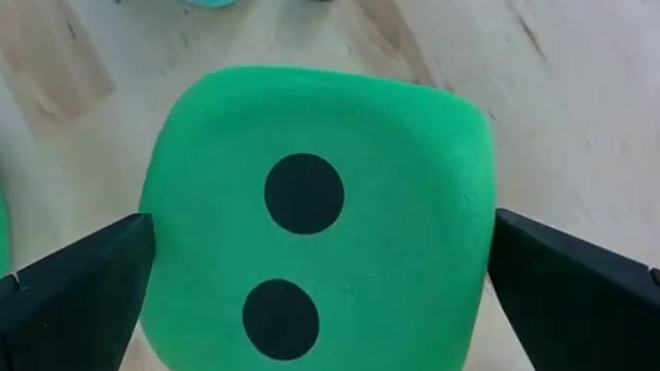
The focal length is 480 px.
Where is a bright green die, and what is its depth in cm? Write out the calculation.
Position in the image: (316, 234)
Edges: (155, 234), (487, 262)
Size in the image = √((487 - 155)² + (262 - 234)²) = 333 px
Physical size ≈ 7.2 cm
Distance from the camera = focal length · physical size / size in the image = 480 · 7.2 / 333 = 10.4 cm
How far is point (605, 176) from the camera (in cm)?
16.1
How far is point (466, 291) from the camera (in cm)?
9.8
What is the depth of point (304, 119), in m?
0.10
